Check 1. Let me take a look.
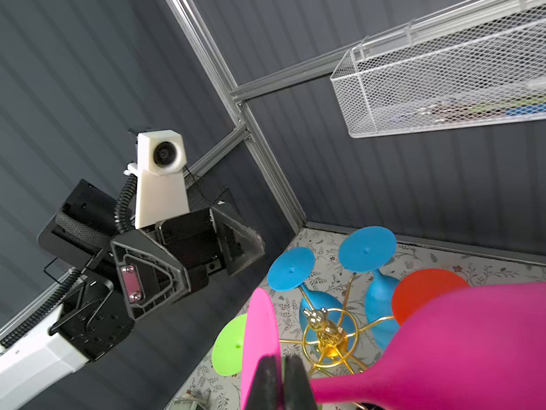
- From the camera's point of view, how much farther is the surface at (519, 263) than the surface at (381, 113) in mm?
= 112
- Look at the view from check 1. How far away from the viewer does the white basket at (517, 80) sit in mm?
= 368
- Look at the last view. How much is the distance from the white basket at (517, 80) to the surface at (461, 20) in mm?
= 118
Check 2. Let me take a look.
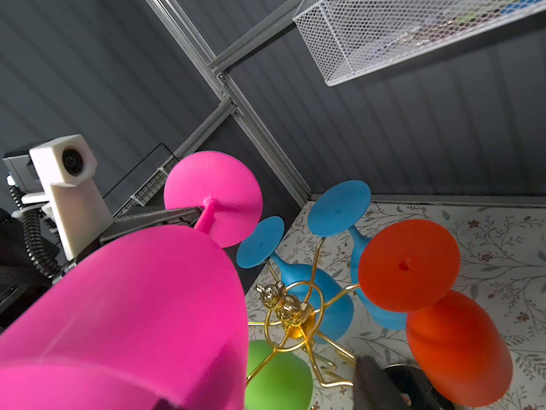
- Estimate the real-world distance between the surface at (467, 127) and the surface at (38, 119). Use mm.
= 828
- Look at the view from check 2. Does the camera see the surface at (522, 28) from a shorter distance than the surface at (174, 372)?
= nope
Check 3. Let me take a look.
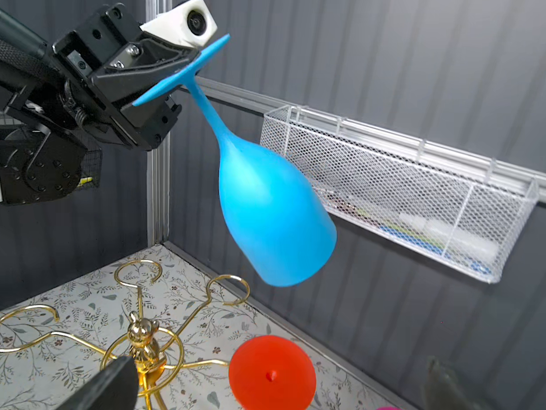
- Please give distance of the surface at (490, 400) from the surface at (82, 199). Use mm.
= 873
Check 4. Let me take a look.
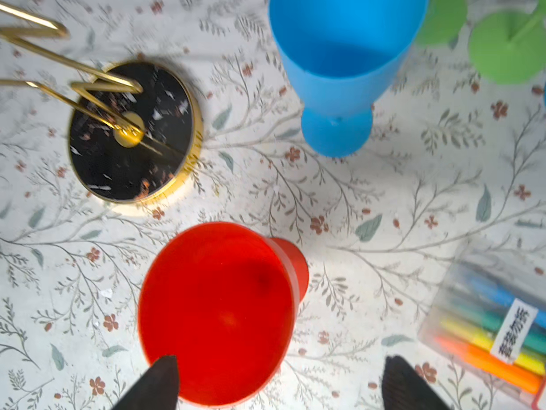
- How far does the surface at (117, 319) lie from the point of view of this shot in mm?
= 336
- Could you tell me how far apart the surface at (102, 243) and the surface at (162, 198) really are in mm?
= 86
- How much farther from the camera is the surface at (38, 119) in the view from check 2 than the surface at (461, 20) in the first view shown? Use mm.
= 204
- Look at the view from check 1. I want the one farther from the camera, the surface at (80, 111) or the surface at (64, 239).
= surface at (80, 111)
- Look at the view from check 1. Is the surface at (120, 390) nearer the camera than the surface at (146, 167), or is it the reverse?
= surface at (146, 167)
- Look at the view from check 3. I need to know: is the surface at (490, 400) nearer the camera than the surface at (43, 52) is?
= yep
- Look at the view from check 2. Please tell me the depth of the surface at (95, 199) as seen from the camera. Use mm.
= 254
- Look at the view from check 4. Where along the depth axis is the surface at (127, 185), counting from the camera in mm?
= 328
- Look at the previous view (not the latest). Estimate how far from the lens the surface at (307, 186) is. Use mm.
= 235
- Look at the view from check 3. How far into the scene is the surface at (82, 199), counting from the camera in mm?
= 763
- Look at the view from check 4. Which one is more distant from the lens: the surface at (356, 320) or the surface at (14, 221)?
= surface at (14, 221)
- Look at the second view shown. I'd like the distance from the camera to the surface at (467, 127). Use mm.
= 520
